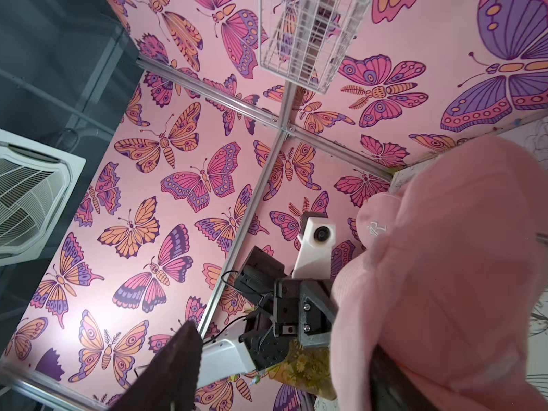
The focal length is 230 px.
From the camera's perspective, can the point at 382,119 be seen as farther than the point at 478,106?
Yes

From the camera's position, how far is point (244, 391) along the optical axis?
74.8 centimetres

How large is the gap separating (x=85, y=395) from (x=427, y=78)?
1.201 metres

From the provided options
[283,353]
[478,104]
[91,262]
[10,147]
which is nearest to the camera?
[283,353]

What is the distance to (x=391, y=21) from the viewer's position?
0.353 meters

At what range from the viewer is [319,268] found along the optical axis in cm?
29.5

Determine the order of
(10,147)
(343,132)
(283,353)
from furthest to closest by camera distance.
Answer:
(10,147), (343,132), (283,353)

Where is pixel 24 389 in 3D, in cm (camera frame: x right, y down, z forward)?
(-74.8, 51.4, 68.6)

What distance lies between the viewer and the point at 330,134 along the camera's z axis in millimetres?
754

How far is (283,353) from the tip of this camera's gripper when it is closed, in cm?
29.7

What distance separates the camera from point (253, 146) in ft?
2.651

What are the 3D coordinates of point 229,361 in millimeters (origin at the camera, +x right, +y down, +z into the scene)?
(-71, 230, 368)

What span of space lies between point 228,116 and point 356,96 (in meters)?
0.450

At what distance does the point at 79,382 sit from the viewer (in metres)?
0.724

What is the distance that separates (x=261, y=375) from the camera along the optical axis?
2.232ft

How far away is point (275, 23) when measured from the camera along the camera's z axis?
1.441ft

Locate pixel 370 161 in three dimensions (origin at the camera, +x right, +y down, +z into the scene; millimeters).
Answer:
(332, -141, 799)

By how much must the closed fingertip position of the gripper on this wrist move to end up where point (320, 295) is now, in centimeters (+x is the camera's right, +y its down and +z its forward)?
(5.2, 4.2, 15.8)

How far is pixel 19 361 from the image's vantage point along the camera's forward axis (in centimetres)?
71.3

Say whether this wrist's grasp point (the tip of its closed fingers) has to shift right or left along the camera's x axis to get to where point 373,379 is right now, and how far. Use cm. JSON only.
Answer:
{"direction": "right", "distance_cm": 3.1}

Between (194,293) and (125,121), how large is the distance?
60.5 centimetres

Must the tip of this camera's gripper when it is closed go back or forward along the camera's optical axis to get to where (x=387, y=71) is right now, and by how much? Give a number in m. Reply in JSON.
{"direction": "forward", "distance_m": 0.345}

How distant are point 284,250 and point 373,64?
549mm

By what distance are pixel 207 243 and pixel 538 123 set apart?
79.4cm

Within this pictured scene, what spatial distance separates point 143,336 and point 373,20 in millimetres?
967

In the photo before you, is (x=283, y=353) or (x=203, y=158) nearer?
(x=283, y=353)

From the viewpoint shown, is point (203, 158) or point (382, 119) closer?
point (382, 119)
